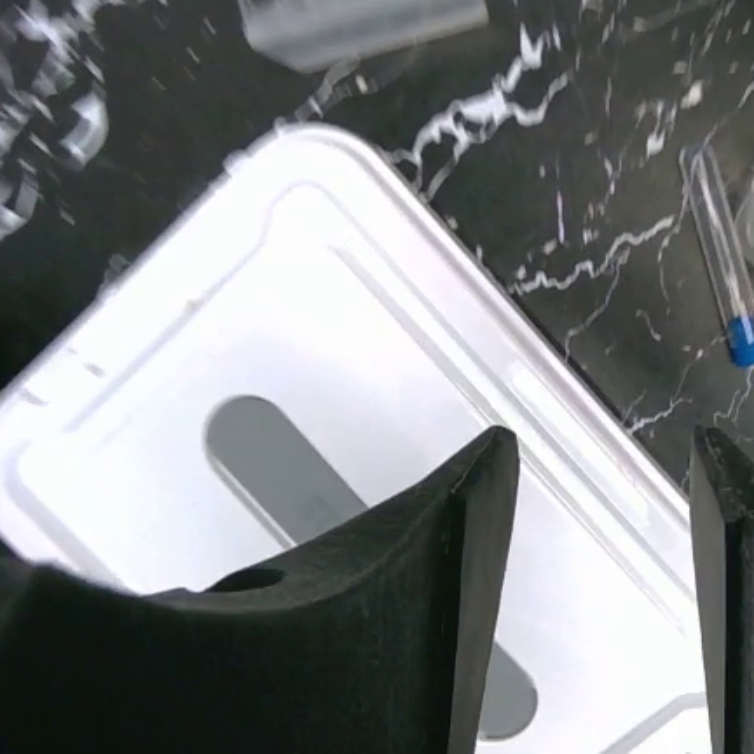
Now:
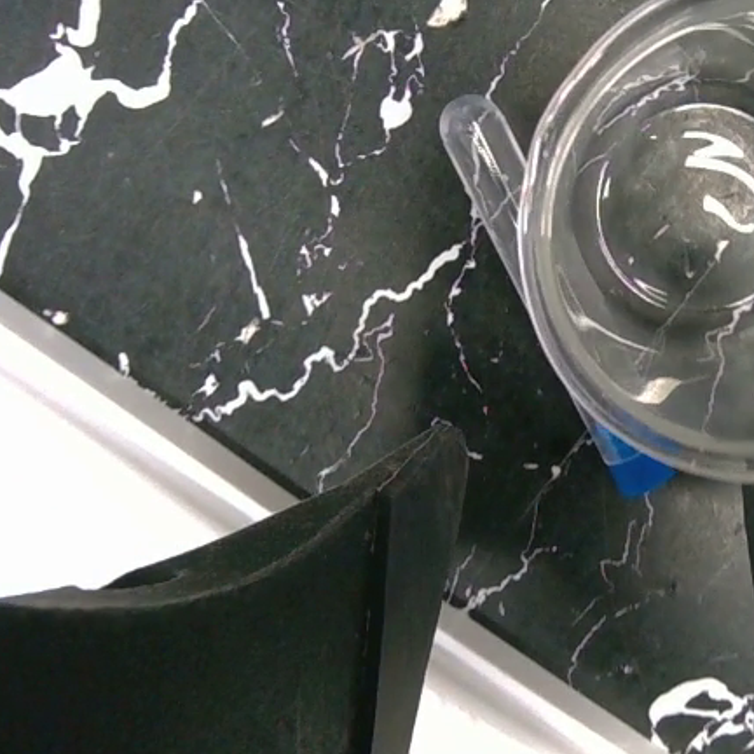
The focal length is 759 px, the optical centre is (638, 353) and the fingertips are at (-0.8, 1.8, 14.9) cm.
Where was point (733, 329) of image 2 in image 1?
out of view
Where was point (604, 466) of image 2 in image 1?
[730, 350]
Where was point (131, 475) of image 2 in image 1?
[484, 315]
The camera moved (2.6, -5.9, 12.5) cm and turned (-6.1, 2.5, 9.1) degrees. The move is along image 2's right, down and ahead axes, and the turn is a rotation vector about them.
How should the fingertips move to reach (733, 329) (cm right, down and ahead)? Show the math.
Match in image 1: out of view, so can't triangulate
Depth ~ 15.8 cm
Right of the camera = (x - centre x) * depth / focal length = (733 - 638) * 15.8 / 759 = 2.0 cm
Down from the camera = (y - centre y) * depth / focal length = (329 - 353) * 15.8 / 759 = -0.5 cm
From the fingertips = (right, down, depth) - fingertips = (2.0, -0.5, 15.8) - (-0.8, 1.8, 14.9) = (2.8, -2.3, 0.9) cm
Between the fingers? no
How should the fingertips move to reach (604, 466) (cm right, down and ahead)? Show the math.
Match in image 1: (730, 350)
Lens distortion: small
Without the rotation = (730, 350) rotated by (6.1, -2.5, -9.1) degrees = (689, 257)
Shift in y = 257 - 466 = -209 px
Pixels from centre = 257 - 353 = -96 px
Depth = (focal length * move down - pixels from centre * move ahead) / shift = (759 * (-5.9) - (-96) * 12.5) / (-209) = (-4478.1 - (-1200)) / (-209) = -3278.1 / (-209) = 15.7 cm
Right of the camera = (x - centre x) * depth / focal length = (604 - 638) * 15.7 / 759 = -0.7 cm
Down from the camera = (y - centre y) * depth / focal length = (466 - 353) * 15.7 / 759 = 2.3 cm
From the fingertips = (right, down, depth) - fingertips = (-0.7, 2.3, 15.7) - (-0.8, 1.8, 14.9) = (0.1, 0.5, 0.8) cm
Between the fingers? yes
